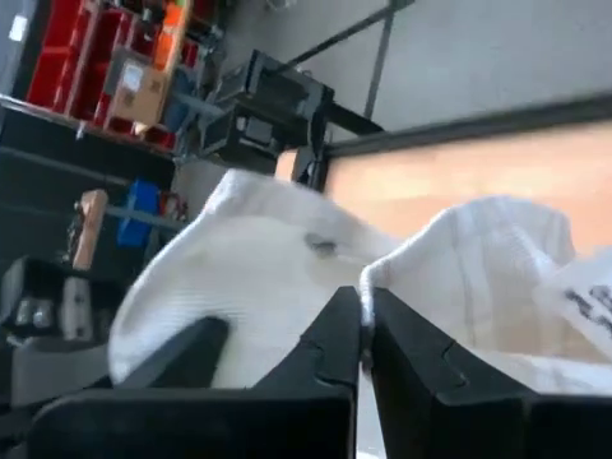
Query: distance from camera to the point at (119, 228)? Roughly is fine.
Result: 390 centimeters
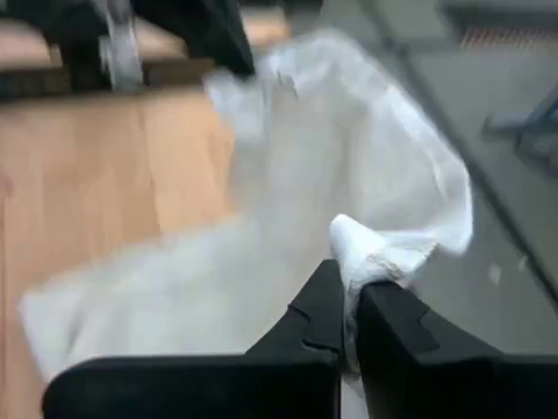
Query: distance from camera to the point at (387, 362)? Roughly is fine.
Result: 7 centimeters
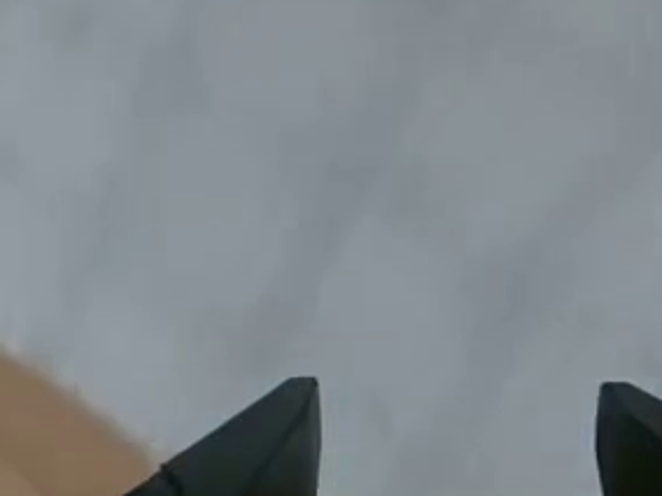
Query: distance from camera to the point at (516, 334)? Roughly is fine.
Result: 26 centimeters
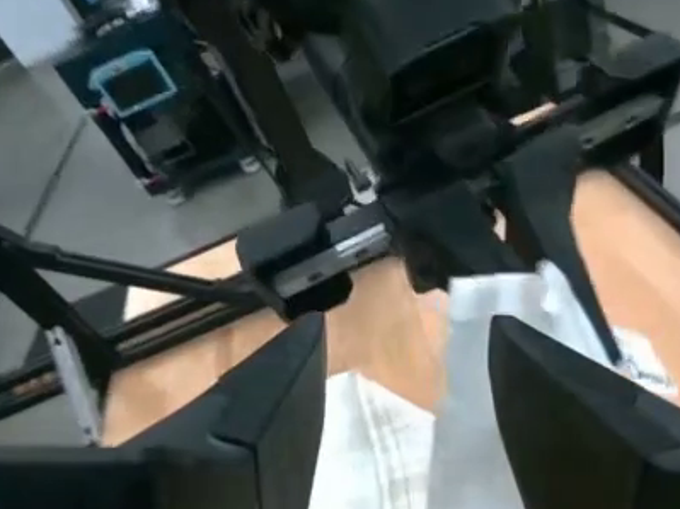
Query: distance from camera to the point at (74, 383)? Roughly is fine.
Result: 72 centimeters
